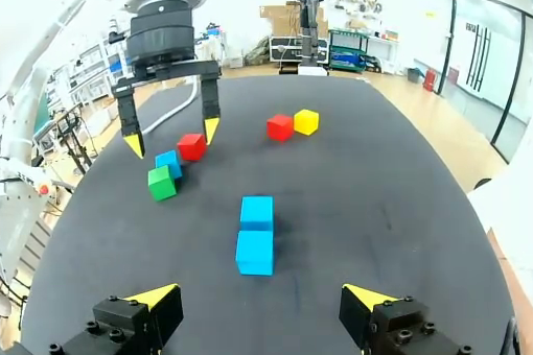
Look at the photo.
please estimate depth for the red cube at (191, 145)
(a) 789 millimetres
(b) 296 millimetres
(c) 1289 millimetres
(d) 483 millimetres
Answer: b
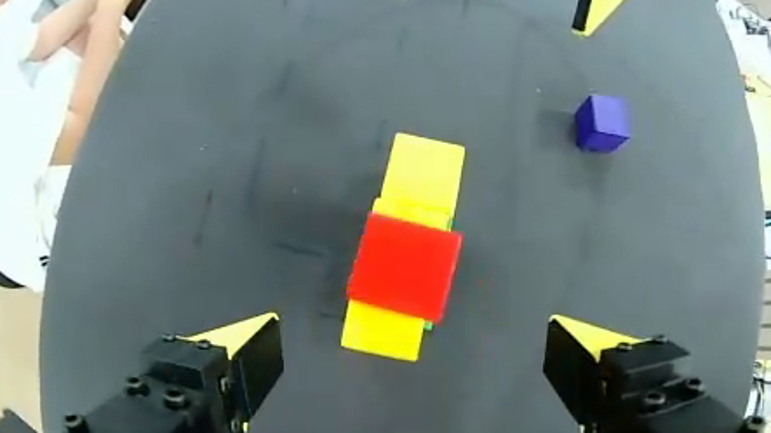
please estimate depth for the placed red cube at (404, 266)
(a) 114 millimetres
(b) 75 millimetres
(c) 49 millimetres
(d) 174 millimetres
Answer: a
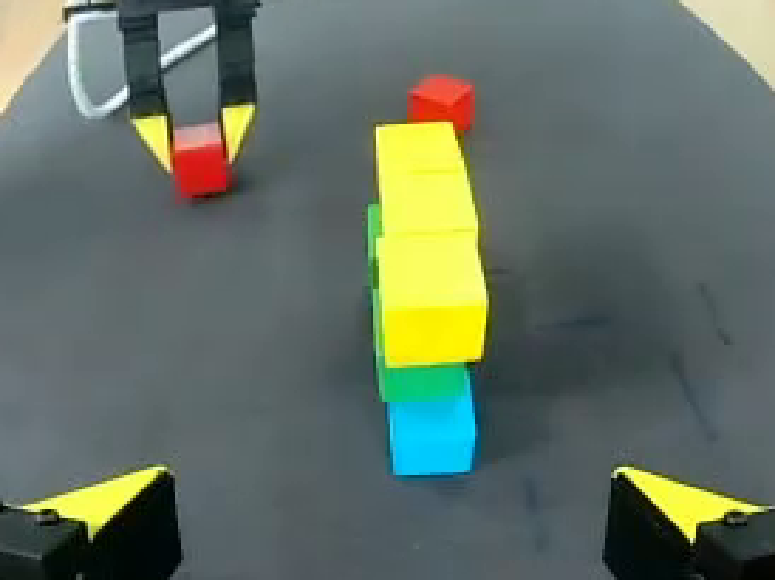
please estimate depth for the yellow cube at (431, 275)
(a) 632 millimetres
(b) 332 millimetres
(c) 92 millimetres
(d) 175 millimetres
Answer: d
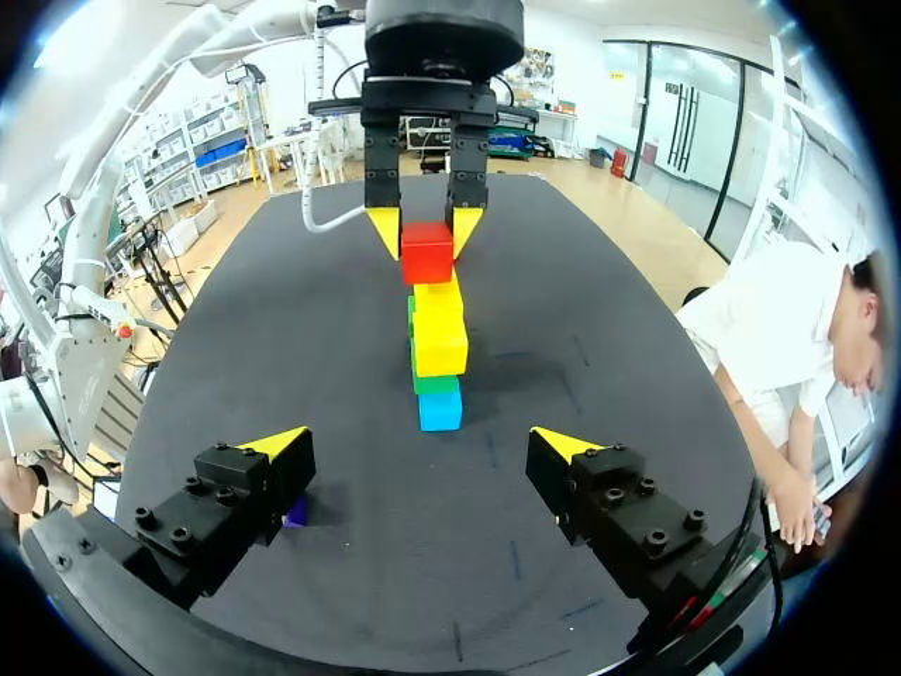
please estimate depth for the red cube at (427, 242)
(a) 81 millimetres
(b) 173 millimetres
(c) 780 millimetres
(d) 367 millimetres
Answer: b
